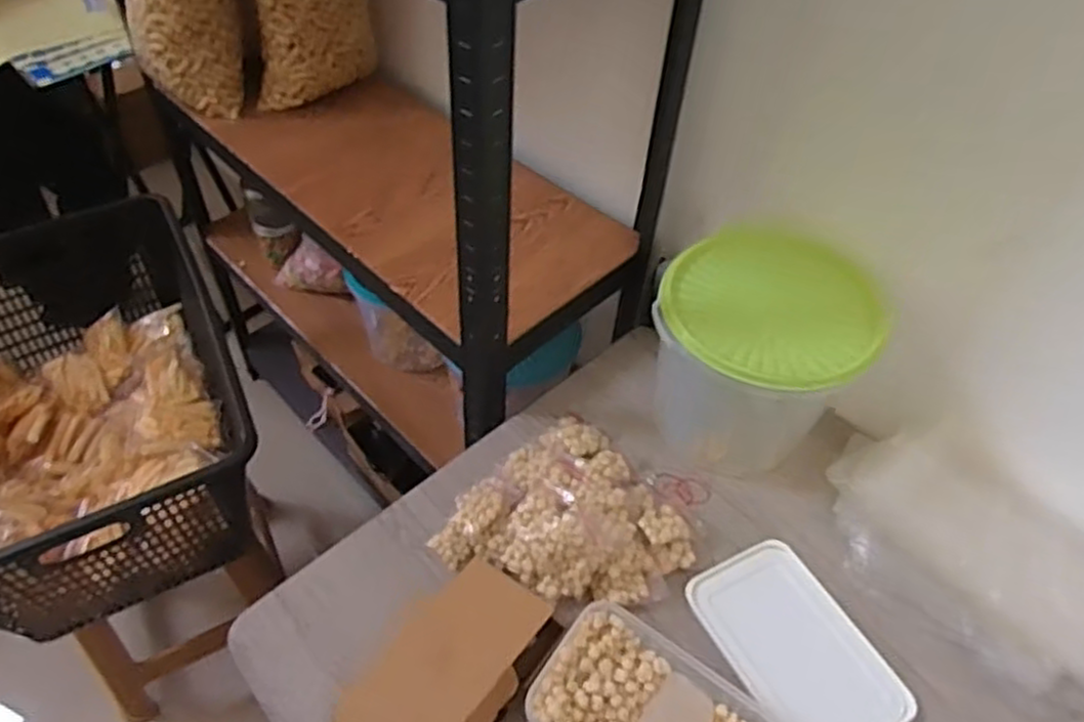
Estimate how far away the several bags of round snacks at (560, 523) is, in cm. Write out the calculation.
Edge pixels: (494, 470), (641, 604)
Real size ≈ 20.6 cm
Size in the image = √((641 − 494)² + (604 − 470)²) = 199 px
Focal length ≈ 750 px
Distance = focal length × real size ÷ size in the image = 750 × 20.6 ÷ 199 = 77.6 cm
